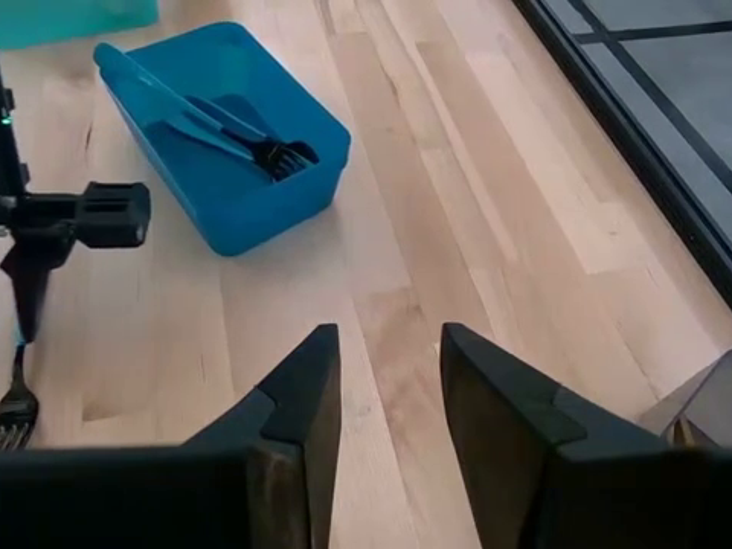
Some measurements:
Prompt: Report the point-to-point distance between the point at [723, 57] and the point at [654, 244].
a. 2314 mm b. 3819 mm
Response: a. 2314 mm

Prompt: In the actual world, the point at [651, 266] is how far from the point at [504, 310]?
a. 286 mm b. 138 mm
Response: b. 138 mm

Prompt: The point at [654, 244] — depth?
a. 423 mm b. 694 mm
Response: a. 423 mm

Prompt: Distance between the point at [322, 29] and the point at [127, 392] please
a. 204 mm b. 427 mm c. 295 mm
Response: b. 427 mm

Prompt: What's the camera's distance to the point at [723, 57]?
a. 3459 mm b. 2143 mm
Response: b. 2143 mm

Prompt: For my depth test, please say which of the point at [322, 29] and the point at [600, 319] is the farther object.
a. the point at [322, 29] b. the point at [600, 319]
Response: a. the point at [322, 29]

